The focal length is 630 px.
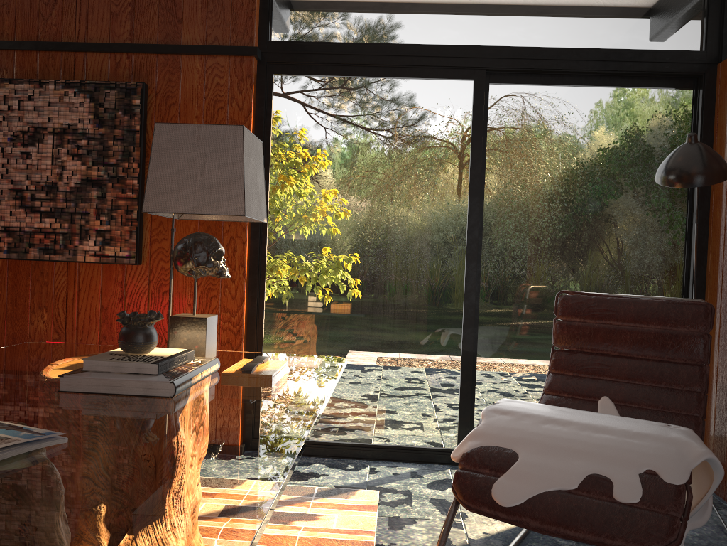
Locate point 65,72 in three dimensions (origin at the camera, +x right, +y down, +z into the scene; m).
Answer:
(-1.45, -0.98, 3.07)

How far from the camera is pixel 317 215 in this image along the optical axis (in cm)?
310

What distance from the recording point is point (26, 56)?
10.1ft

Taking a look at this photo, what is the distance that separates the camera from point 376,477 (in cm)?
285

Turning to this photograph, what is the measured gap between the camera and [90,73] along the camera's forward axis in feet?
10.1

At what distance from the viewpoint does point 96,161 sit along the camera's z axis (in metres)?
3.01

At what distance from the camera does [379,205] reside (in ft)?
10.1

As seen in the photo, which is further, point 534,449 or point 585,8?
point 585,8

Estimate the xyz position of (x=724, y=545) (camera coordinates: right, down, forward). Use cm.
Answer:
(131, 99, 228)

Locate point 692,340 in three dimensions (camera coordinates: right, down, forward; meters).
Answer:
(1.23, 0.25, 2.35)

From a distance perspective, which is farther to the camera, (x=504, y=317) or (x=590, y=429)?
(x=504, y=317)

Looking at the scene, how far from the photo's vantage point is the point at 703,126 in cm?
297

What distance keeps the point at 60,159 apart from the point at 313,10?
4.66 ft

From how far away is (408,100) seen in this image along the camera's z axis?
3064 mm

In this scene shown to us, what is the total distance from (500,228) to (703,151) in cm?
98

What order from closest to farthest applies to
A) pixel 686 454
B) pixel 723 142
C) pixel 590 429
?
1. pixel 686 454
2. pixel 590 429
3. pixel 723 142

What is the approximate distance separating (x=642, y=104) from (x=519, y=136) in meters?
0.61

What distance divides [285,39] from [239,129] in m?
1.39

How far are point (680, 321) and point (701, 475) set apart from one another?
0.84 metres

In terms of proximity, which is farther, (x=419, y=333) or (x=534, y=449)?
(x=419, y=333)

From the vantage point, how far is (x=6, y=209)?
3025mm

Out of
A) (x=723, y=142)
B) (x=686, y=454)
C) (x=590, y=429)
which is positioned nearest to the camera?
(x=686, y=454)

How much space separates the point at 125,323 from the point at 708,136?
2.73 metres
